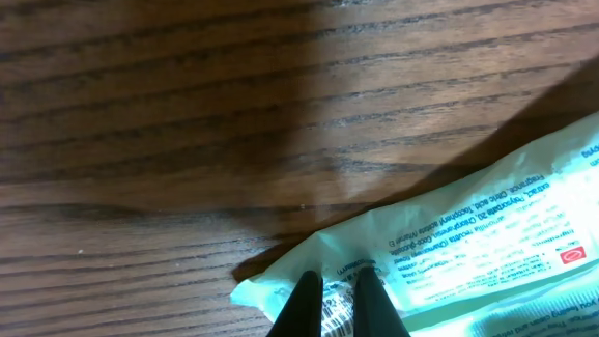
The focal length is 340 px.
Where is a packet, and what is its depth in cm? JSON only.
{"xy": [558, 208], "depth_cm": 8.0}
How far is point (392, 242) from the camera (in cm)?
8.8
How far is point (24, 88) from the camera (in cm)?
6.8
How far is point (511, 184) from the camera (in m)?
0.080
